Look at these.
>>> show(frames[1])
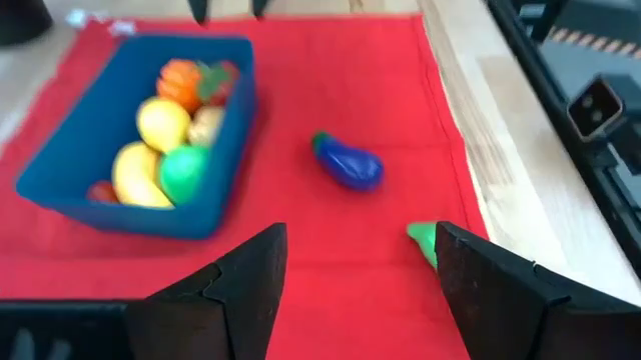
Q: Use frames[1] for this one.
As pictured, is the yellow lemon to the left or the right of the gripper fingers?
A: Left.
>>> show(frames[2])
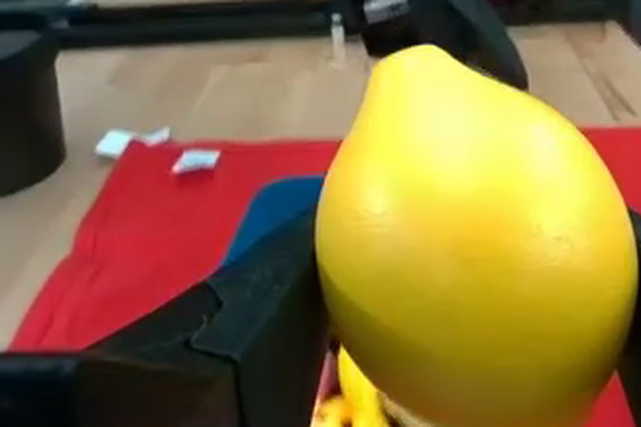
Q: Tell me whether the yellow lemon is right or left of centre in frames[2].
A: Right.
